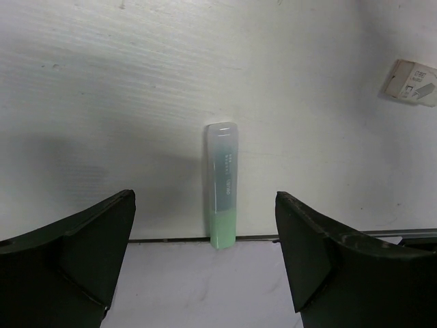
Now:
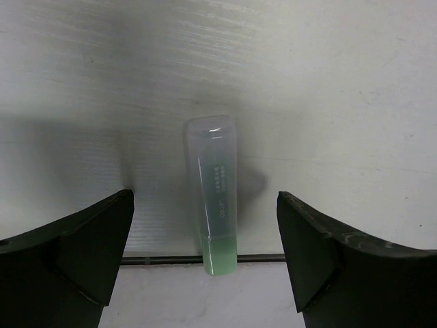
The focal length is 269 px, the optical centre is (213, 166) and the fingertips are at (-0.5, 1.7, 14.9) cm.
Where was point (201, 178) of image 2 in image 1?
[214, 164]
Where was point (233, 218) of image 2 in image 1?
[234, 196]
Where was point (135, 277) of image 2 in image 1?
[155, 255]
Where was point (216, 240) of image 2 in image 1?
[221, 214]
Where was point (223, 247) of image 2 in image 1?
[226, 220]
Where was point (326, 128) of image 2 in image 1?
[292, 132]
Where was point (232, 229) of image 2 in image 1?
[234, 205]
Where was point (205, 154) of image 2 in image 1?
[218, 146]
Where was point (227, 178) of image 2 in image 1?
[233, 164]
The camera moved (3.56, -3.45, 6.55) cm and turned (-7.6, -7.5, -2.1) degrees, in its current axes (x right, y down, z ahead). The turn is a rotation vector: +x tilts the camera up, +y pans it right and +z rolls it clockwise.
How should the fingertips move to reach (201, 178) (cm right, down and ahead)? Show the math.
In image 1: (214, 164)
Lens distortion: small
Corrected for the turn = (214, 164) rotated by (7.6, 7.5, 2.1) degrees = (250, 129)
Shift in x = 250 - 201 = 49 px
Pixels from centre = 250 - 213 = 37 px
Depth = (focal length × move right - pixels from centre × move ahead) / shift = (269 × 3.56 - 37 × 6.55) / 49 = (957.64 - 242.35) / 49 = 715.29 / 49 = 14.6 cm
Right of the camera = (x - centre x) × depth / focal length = (201 - 213) × 14.6 / 269 = -0.7 cm
Down from the camera = (y - centre y) × depth / focal length = (178 - 166) × 14.6 / 269 = 0.7 cm
Offset = (right, down, depth) - fingertips = (-0.7, 0.7, 14.6) - (-0.5, 1.7, 14.9) = (-0.2, -1.0, -0.3) cm
Would closing now pinch that exact spot? maybe
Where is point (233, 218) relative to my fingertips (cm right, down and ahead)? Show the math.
In image 1: (234, 196)
Lens distortion: small
Corrected for the turn = (234, 196) rotated by (7.6, 7.5, 2.1) degrees = (269, 162)
Shift in y = 162 - 218 = -56 px
Pixels from centre = 162 - 166 = -4 px
Depth = (focal length × move down - pixels from centre × move ahead) / shift = (269 × (-3.45) - (-4) × 6.55) / (-56) = (-928.05 - (-26.2)) / (-56) = -901.85 / (-56) = 16.1 cm
Right of the camera = (x - centre x) × depth / focal length = (233 - 213) × 16.1 / 269 = 1.2 cm
Down from the camera = (y - centre y) × depth / focal length = (218 - 166) × 16.1 / 269 = 3.1 cm
Offset = (right, down, depth) - fingertips = (1.2, 3.1, 16.1) - (-0.5, 1.7, 14.9) = (1.7, 1.4, 1.2) cm
Would closing now pinch that exact spot? no
